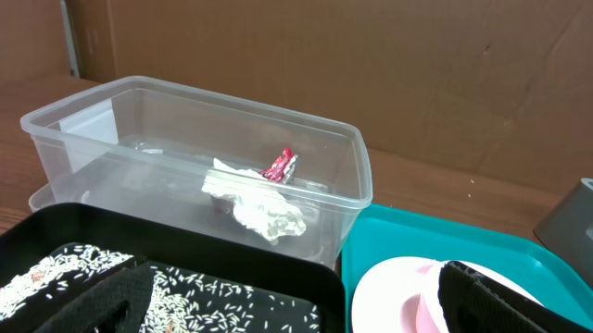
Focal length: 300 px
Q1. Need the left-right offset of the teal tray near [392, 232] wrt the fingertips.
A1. Right by 12.4 centimetres.

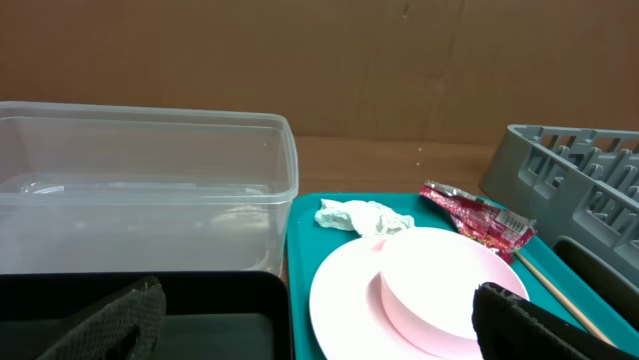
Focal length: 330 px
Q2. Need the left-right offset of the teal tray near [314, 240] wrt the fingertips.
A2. Left by 0.7 centimetres.

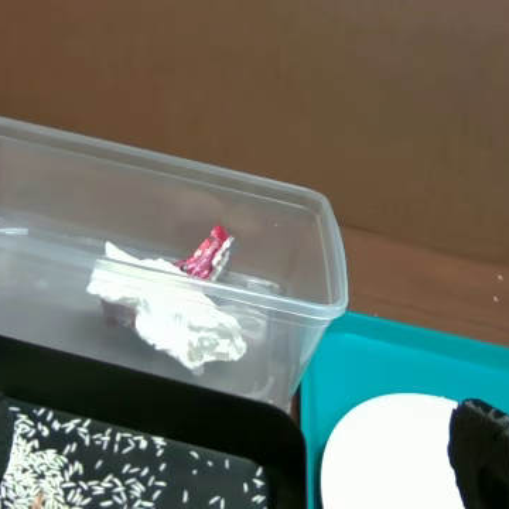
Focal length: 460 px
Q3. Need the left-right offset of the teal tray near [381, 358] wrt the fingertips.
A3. Right by 12.6 centimetres.

